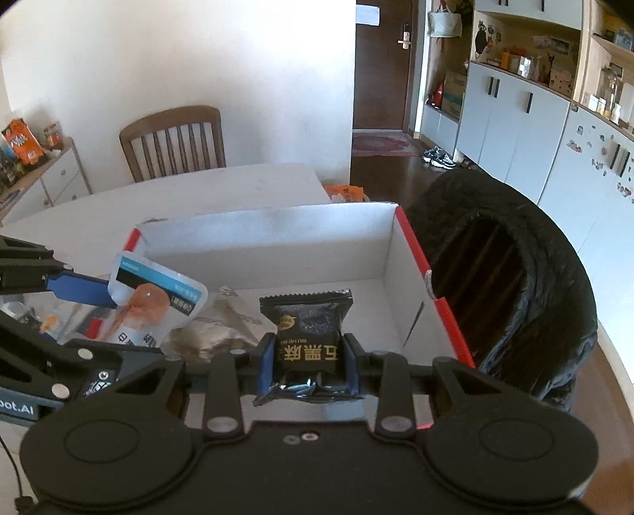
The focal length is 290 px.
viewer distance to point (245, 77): 97.1 cm.
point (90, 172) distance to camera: 106.3 cm.
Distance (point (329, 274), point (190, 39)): 111.2 cm.
